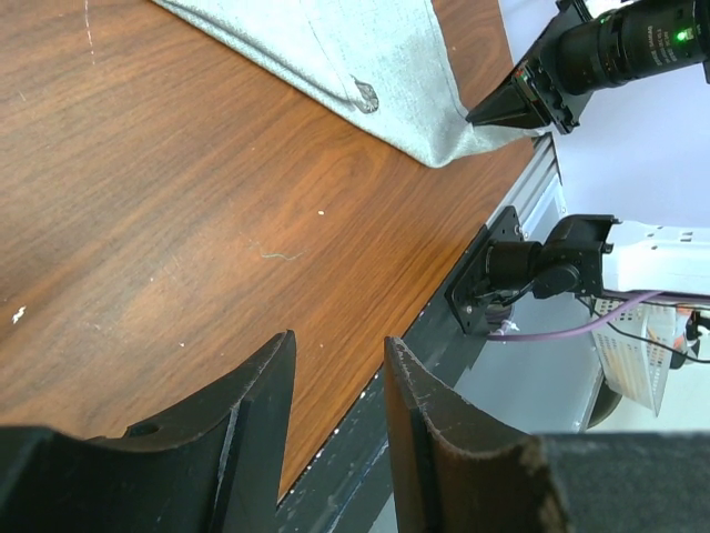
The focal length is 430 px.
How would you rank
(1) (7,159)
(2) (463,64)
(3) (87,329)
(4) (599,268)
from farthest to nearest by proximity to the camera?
1. (2) (463,64)
2. (4) (599,268)
3. (3) (87,329)
4. (1) (7,159)

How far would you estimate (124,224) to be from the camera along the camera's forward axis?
0.826ft

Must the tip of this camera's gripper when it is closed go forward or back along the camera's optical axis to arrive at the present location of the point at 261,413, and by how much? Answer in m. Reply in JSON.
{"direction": "back", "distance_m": 0.056}

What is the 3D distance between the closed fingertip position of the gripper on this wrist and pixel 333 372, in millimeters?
240

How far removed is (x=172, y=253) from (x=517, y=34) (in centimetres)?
61.0

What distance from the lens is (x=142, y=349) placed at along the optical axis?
26.1cm

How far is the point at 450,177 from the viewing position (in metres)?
0.51

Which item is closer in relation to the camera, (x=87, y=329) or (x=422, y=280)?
(x=87, y=329)

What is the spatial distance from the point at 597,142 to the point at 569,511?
0.78 metres

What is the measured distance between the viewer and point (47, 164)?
0.22m

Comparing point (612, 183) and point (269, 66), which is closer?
point (269, 66)

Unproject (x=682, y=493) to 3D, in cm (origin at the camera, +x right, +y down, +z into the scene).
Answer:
(2.3, 1.6, 3.1)

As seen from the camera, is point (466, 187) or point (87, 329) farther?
point (466, 187)

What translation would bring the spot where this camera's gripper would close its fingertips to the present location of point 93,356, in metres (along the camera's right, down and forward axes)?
(-0.143, 0.025, 0.094)

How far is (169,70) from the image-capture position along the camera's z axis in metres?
0.27

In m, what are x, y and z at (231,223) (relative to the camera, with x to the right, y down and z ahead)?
(-0.091, -0.032, 0.302)

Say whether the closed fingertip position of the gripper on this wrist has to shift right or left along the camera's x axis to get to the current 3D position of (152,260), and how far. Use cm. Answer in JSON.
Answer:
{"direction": "left", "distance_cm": 12.0}

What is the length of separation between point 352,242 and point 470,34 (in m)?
0.33

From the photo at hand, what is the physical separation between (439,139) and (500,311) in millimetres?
251

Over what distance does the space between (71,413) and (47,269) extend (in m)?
0.08

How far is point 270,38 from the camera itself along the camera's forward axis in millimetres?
306

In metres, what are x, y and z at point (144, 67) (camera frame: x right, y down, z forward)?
(-0.130, -0.121, 0.256)

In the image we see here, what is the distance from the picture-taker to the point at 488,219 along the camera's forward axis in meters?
0.58

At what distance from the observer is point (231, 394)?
0.09m

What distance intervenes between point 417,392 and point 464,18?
551 millimetres

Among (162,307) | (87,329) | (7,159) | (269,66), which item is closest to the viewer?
(7,159)

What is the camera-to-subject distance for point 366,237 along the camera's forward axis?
0.40 meters
